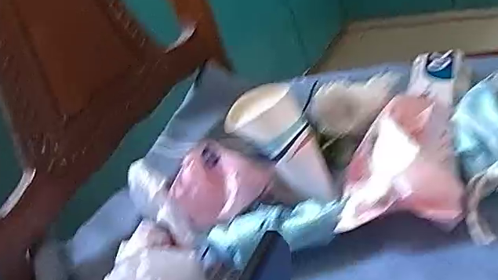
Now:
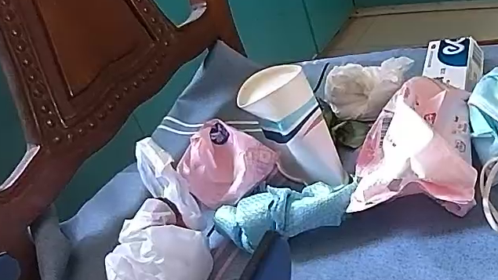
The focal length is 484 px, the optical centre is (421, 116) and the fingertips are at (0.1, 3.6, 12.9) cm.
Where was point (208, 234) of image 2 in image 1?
[202, 256]
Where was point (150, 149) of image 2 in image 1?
[143, 172]
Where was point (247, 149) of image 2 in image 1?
[238, 170]
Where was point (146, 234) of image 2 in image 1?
[141, 256]
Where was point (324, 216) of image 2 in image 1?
[314, 234]
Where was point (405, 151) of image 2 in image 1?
[391, 168]
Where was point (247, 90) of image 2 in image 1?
[236, 112]
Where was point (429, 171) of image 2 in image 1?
[416, 187]
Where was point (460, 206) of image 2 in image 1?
[448, 221]
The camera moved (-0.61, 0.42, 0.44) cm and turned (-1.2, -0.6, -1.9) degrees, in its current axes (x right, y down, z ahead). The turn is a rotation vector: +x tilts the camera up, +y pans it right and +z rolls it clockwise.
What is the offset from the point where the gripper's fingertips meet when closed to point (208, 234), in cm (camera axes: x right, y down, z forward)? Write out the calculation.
Same point in image 1: (202, 256)
Lens distortion: too large to triangulate
Estimated depth: about 29.9 cm
Right of the camera: about -14.5 cm
Down from the camera: about 8.1 cm
From the fingertips = (right, down, depth) - fingertips = (-14.5, 8.1, 29.9) - (0.1, 3.6, 12.9) = (-14.6, 4.5, 17.0) cm
Would closing now pinch that exact spot? no
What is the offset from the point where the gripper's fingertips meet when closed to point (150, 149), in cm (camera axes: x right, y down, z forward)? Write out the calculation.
Same point in image 1: (143, 172)
Lens distortion: too large to triangulate
Estimated depth: about 29.0 cm
Right of the camera: about -18.3 cm
Down from the camera: about 2.3 cm
From the fingertips = (right, down, depth) - fingertips = (-18.3, 2.3, 29.0) - (0.1, 3.6, 12.9) = (-18.4, -1.3, 16.1) cm
Would closing now pinch that exact spot? no
